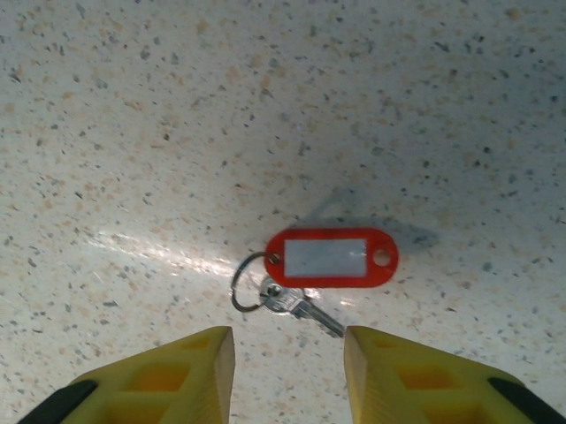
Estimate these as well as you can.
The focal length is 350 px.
The distance separating the keys at pixel 332,258 from the fingertips is 0.043 m.
